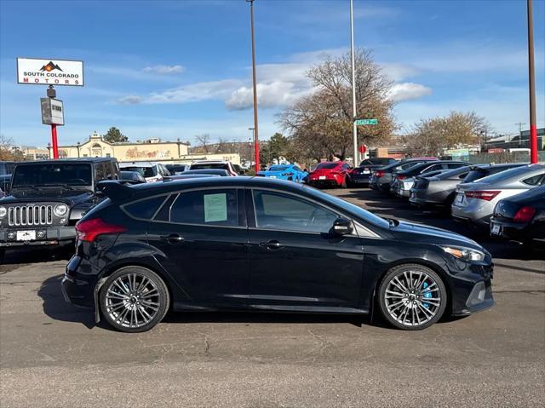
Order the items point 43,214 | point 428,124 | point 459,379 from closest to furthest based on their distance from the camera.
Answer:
1. point 459,379
2. point 43,214
3. point 428,124

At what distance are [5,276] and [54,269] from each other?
2.46 feet

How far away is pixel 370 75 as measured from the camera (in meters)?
44.5

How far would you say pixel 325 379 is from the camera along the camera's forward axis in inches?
165

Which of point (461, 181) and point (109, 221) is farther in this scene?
point (461, 181)

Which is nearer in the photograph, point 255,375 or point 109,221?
point 255,375

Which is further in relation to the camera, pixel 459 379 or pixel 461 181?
pixel 461 181

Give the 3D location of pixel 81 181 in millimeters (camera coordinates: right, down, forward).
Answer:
(-3795, -456, 10227)

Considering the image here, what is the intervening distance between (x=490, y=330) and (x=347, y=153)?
47177mm

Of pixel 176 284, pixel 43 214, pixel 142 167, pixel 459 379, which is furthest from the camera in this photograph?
pixel 142 167

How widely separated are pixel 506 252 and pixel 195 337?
6.79 metres

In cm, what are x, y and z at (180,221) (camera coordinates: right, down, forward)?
(-96, 18, 536)

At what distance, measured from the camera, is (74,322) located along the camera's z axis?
5.79m

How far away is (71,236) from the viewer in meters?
8.67

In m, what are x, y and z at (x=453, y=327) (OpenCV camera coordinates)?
(1.89, 1.29, 5.39)

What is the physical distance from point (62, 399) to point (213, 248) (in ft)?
6.37

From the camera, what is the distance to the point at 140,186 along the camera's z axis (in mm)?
5723

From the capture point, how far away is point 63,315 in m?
6.07

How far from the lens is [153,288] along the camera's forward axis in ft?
17.4

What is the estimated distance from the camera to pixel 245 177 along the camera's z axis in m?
5.79

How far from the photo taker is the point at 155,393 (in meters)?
3.99

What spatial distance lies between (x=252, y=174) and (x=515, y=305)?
33.3 metres

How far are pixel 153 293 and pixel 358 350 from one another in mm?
2136
